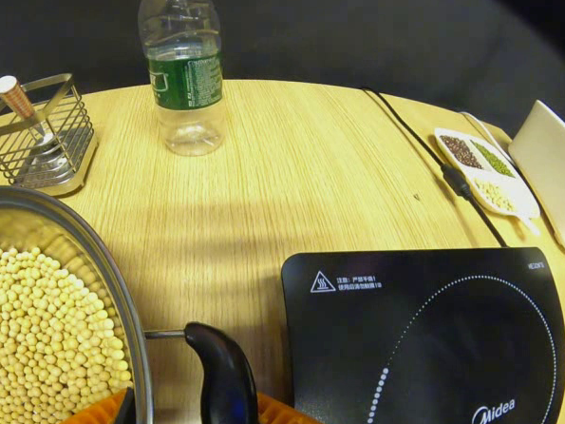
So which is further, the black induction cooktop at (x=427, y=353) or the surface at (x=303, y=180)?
surface at (x=303, y=180)
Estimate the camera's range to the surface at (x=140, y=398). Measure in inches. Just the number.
3.3
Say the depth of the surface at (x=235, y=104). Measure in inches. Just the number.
14.7
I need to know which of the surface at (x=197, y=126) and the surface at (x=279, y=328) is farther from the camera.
surface at (x=197, y=126)
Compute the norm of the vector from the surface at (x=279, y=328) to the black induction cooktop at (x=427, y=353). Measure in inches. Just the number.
3.8
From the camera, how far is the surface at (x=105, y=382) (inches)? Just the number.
4.5
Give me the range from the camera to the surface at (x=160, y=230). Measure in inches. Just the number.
8.7
